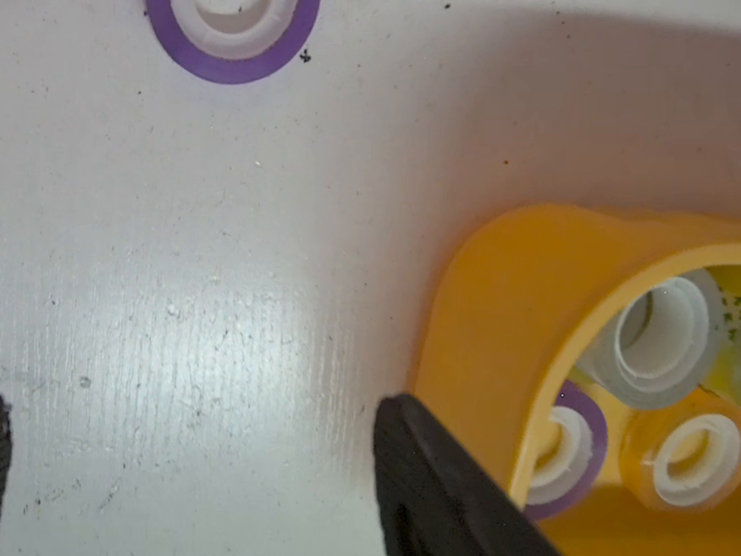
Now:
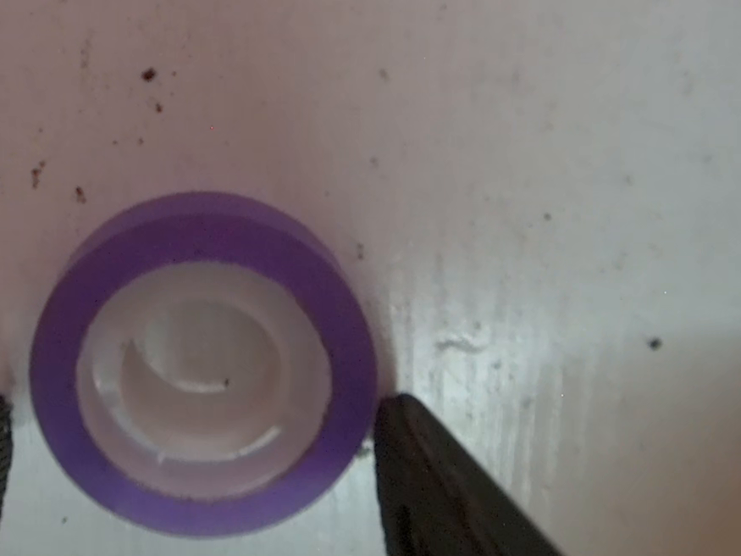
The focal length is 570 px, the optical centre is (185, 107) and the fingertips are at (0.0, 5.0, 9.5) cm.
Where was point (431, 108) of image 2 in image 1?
out of view
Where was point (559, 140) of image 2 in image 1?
out of view
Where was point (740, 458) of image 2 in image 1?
[483, 77]
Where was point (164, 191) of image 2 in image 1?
out of view
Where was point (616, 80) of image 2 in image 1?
out of view
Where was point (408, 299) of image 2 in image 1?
out of view
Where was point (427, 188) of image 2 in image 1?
out of view
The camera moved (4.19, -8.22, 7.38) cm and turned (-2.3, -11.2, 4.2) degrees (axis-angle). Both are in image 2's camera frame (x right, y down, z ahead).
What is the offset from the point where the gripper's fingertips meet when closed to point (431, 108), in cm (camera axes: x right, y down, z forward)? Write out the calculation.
Same point in image 1: out of view, so can't triangulate
Depth by eye ≈ 8.6 cm
Right of the camera = (x - centre x) * depth / focal length = (431 - 185) * 8.6 / 570 = 3.7 cm
Down from the camera = (y - centre y) * depth / focal length = (108 - 107) * 8.6 / 570 = 0.0 cm
From the fingertips = (right, down, depth) - fingertips = (3.7, 0.0, 8.6) - (0.0, 5.0, 9.5) = (3.7, -5.0, -0.9) cm
Between the fingers? no
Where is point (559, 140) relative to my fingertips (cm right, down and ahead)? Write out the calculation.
Same point in image 1: out of view, so can't triangulate
Depth by eye ≈ 8.7 cm
Right of the camera = (x - centre x) * depth / focal length = (559 - 185) * 8.7 / 570 = 5.7 cm
Down from the camera = (y - centre y) * depth / focal length = (140 - 107) * 8.7 / 570 = 0.5 cm
From the fingertips = (right, down, depth) - fingertips = (5.7, 0.5, 8.7) - (0.0, 5.0, 9.5) = (5.7, -4.5, -0.8) cm
Between the fingers? no
